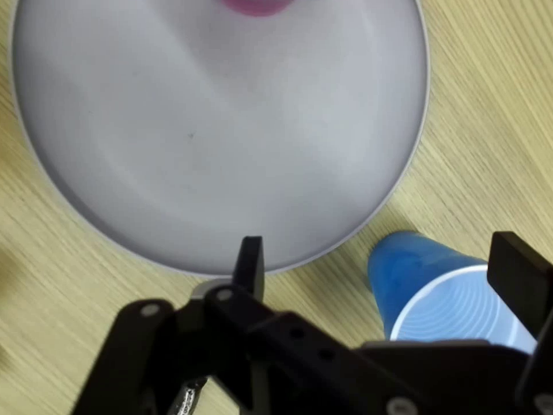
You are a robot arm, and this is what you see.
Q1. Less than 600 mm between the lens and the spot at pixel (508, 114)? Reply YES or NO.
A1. YES.

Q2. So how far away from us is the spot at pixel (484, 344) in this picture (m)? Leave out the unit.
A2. 0.096

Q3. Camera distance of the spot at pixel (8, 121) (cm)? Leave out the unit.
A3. 28.6

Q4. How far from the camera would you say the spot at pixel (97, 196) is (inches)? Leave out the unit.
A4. 11.6

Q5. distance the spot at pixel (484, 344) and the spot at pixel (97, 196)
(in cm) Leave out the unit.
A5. 26.4

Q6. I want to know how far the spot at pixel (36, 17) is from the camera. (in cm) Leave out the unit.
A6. 26.7

